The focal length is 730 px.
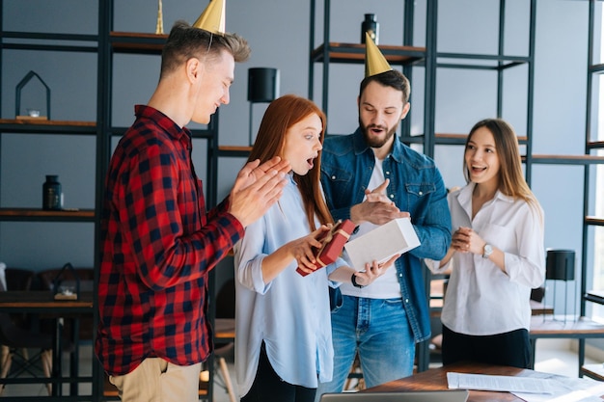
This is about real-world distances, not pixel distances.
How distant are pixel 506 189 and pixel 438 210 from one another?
1.28 feet

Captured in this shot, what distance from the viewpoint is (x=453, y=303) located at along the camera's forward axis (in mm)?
2879

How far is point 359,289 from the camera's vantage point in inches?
100

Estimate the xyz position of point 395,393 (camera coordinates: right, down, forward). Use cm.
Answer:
(20, 42, 159)

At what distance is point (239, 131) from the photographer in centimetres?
710

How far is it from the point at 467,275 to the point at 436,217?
0.36 metres

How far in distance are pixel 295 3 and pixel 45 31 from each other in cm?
238

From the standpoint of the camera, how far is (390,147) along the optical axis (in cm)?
273

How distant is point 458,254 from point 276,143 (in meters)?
1.08

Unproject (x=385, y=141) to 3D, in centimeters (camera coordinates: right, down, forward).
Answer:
(30, -22, 265)

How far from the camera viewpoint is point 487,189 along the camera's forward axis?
3.00 m

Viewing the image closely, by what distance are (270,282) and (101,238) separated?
1.84 ft

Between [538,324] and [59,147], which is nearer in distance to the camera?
[538,324]

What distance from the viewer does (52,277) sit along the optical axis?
6.56 meters

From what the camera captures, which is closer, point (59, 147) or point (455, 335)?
point (455, 335)

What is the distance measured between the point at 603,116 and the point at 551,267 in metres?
3.31

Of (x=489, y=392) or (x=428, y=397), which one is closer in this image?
(x=428, y=397)

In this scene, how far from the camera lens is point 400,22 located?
7395mm

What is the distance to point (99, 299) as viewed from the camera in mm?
1718

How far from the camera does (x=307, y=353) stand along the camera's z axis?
6.88 feet

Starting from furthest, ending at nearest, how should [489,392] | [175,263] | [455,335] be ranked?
[455,335]
[489,392]
[175,263]

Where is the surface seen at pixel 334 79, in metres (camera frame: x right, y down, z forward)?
(0.32, -1.21, 7.30)

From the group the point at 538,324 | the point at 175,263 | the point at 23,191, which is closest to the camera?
the point at 175,263
